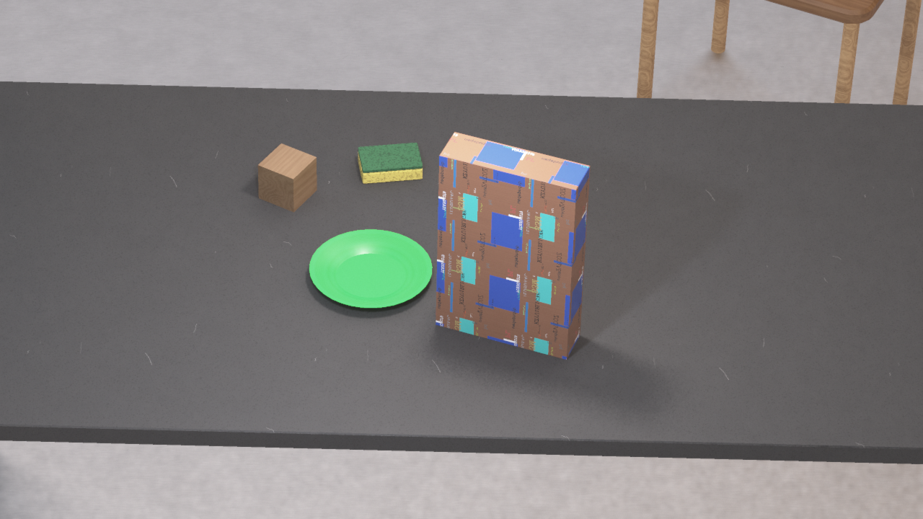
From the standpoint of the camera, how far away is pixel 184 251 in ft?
14.289

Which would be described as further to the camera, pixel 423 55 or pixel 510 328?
pixel 423 55

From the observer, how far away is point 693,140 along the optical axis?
458.1cm

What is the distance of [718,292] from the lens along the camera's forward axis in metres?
4.312

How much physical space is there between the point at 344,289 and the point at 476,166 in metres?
0.348

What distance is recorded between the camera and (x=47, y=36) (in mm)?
6071

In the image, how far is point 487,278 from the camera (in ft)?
13.640

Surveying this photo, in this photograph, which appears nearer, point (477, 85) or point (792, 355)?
point (792, 355)

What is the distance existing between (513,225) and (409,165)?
42.8cm

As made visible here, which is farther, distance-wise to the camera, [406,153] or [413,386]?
[406,153]

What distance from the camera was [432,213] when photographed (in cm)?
443.4

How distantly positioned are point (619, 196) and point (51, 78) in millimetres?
1825

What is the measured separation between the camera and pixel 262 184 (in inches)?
174.53

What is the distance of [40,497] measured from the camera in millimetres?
5070

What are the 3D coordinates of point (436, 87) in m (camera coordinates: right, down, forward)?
(-0.048, -0.332, 5.969)

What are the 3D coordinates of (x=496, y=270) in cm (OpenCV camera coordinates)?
(4.7, 1.5, 414.3)

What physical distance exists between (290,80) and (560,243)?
198.6 cm
